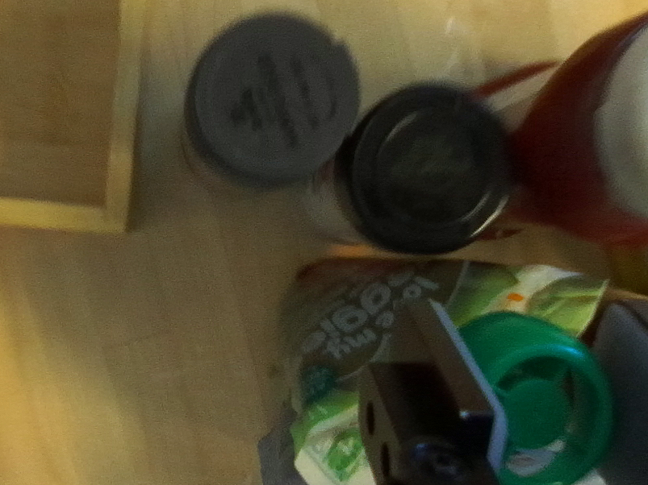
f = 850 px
Give me the range from the camera to the black-lidded jar @ column 427, row 170. Use mm. 229 millimetres
Can you tell how far the spot at pixel column 528, row 219 is from the camera? Use mm. 254 millimetres
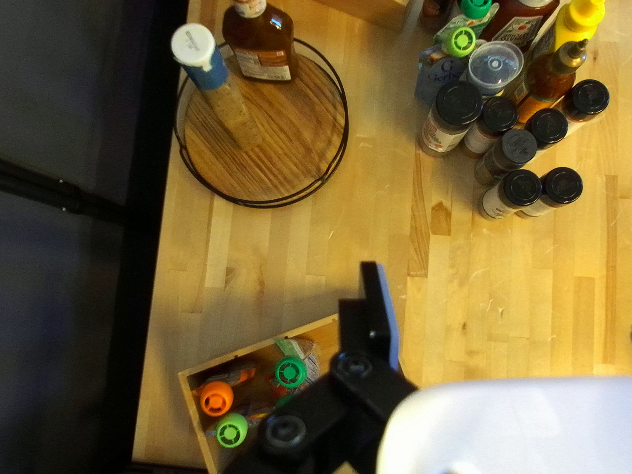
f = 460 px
Give me the range from the camera to the orange-capped pouch @ column 217, row 397. Use mm. 464 millimetres
Can you tell how far the spot at pixel column 220, row 386 is from the camera? Use mm. 473 millimetres
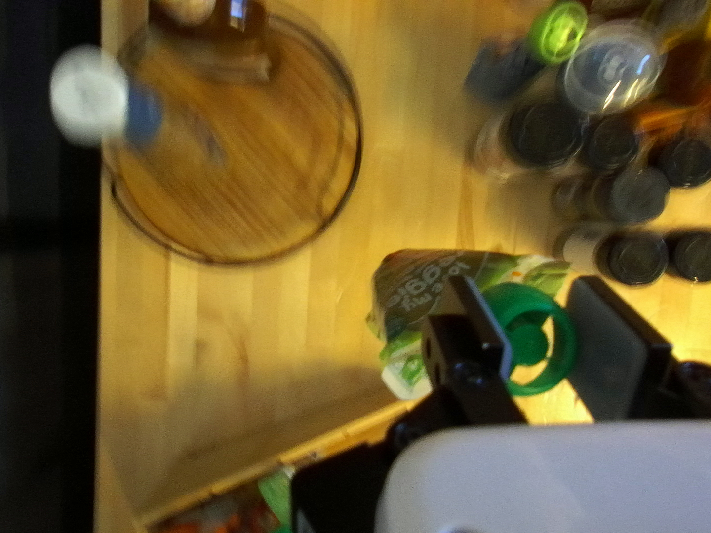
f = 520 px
Give me the range from the camera to the spot at pixel column 539, row 281. Use mm. 185 millimetres
Can you tell how far the spot at pixel column 25, row 35 is from the camera? Use mm. 613 millimetres
